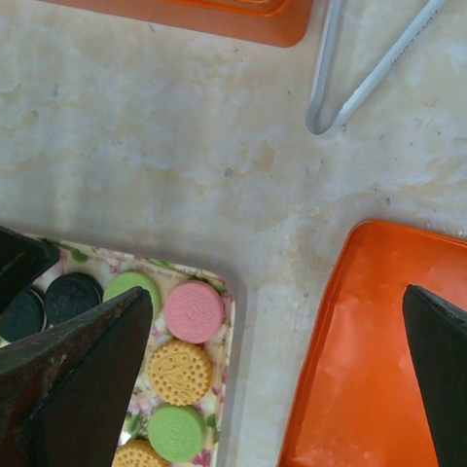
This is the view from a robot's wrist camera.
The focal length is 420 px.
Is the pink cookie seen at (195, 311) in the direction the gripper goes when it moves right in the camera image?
No.

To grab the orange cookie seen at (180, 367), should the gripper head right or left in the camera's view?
Left.

